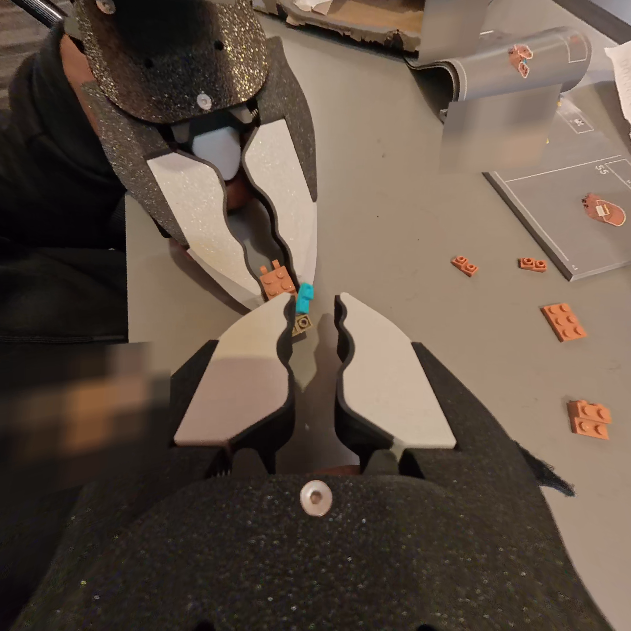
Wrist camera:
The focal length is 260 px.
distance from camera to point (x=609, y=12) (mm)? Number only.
344
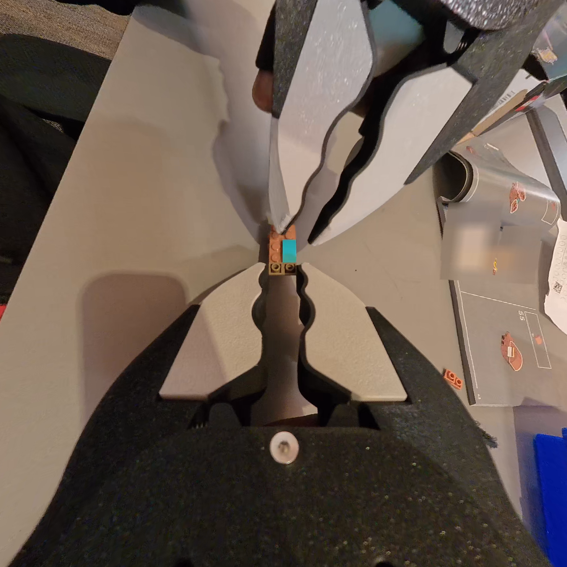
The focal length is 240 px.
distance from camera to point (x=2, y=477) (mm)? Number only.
93
